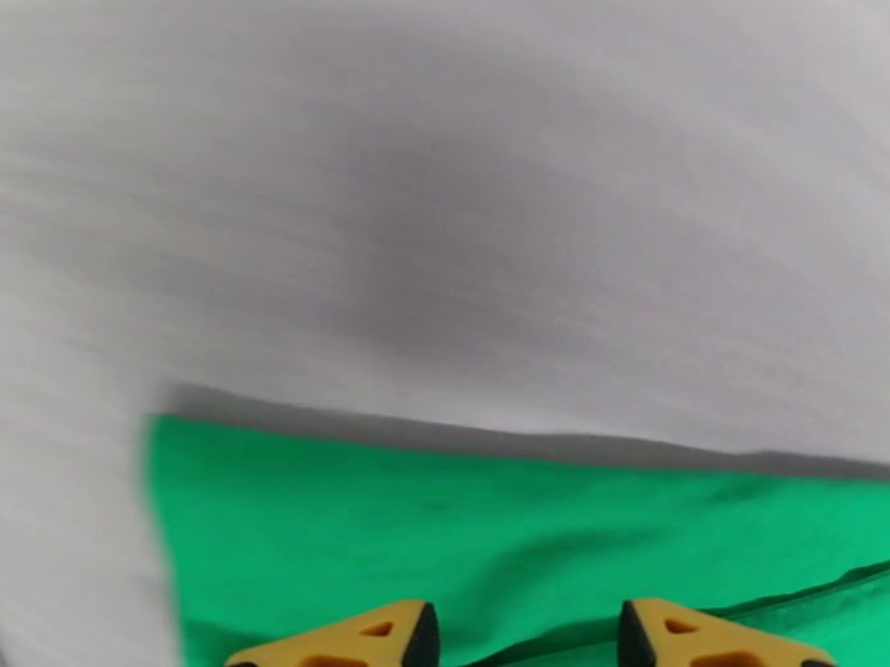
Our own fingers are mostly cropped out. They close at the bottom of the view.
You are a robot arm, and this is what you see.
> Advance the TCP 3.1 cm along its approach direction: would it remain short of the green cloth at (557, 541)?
Yes.
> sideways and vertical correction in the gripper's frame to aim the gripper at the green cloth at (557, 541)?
Right by 1.2 cm, down by 3.0 cm.
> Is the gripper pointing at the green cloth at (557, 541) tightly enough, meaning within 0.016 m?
No.
